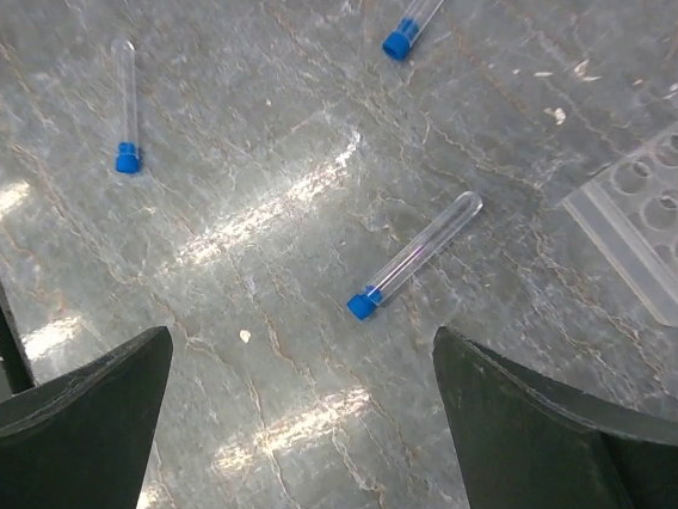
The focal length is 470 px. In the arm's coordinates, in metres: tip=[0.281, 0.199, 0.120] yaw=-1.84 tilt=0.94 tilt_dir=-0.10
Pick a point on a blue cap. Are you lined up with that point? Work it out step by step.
Blue cap: at (127, 158)
Going straight down, the gripper lands at: (348, 325)
Gap right in the image ≈ -0.132 m
Gap up in the image ≈ 0.100 m
Image right, in the arm's axes = (cos(yaw), sin(yaw)) = (cos(-1.84), sin(-1.84)) = (-0.266, -0.964)
Image up, in the arm's axes = (-sin(yaw), cos(yaw)) = (0.964, -0.266)
Move = gap right × image right + gap up × image up = -0.132 × (-0.266, -0.964) + 0.100 × (0.964, -0.266) = (0.132, 0.101) m
Target = tip + move = (0.281, 0.199) + (0.132, 0.101) = (0.413, 0.300) m
Distance to move = √(0.132² + 0.101²) = 0.166 m
Lined up (within 0.02 m)? 0.166 ≥ 0.02, so no
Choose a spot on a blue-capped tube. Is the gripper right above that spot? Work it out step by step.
Blue-capped tube: at (430, 241)
Going straight down, the gripper lands at: (348, 325)
Gap right in the image ≈ 0.045 m
Gap up in the image ≈ 0.044 m
Image right, in the arm's axes = (cos(yaw), sin(yaw)) = (cos(-1.84), sin(-1.84)) = (-0.266, -0.964)
Image up, in the arm's axes = (-sin(yaw), cos(yaw)) = (0.964, -0.266)
Move = gap right × image right + gap up × image up = 0.045 × (-0.266, -0.964) + 0.044 × (0.964, -0.266) = (0.030, -0.055) m
Target = tip + move = (0.281, 0.199) + (0.030, -0.055) = (0.311, 0.144) m
Distance to move = √(0.030² + (-0.055)²) = 0.063 m
Lined up (within 0.02 m)? 0.063 ≥ 0.02, so no
